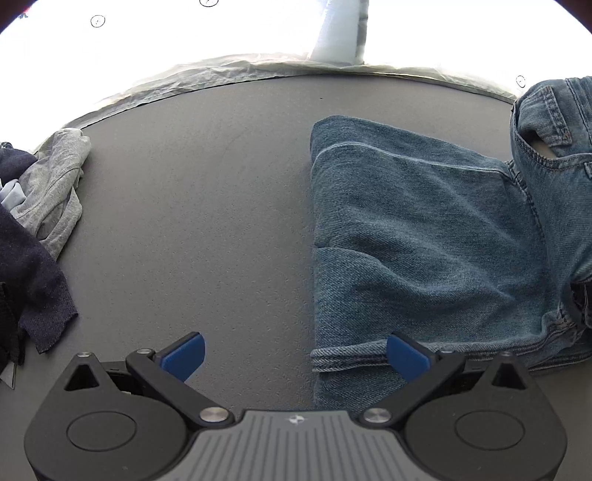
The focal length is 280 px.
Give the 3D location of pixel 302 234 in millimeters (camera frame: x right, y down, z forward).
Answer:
(6, -31, 240)

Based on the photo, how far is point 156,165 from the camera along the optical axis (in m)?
0.292

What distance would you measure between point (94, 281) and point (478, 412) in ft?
1.025

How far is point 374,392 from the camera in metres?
0.159

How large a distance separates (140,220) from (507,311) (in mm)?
355

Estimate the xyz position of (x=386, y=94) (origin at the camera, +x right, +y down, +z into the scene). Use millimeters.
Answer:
(132, -255, 330)

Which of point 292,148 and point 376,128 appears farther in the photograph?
point 292,148

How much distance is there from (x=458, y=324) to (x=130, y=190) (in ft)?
1.159

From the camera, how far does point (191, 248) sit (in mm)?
240

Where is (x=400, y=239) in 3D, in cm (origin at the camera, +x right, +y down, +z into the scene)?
(7.1, -2.1, 17.8)

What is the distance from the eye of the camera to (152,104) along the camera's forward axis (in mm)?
362

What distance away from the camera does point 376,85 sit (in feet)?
1.119

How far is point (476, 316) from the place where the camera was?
170 mm

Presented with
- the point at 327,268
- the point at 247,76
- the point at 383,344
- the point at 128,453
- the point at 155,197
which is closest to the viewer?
the point at 128,453

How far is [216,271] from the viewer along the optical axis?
0.752 ft

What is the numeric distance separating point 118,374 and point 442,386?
10.9cm

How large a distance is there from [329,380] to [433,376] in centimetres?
9.5

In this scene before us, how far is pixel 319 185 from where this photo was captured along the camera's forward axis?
211 millimetres

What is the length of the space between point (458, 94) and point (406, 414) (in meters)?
0.501

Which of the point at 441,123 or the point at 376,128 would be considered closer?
the point at 376,128

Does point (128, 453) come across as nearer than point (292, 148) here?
Yes

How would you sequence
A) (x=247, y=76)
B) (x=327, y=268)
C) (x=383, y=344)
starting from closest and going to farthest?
(x=383, y=344)
(x=327, y=268)
(x=247, y=76)

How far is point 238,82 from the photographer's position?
1.184ft
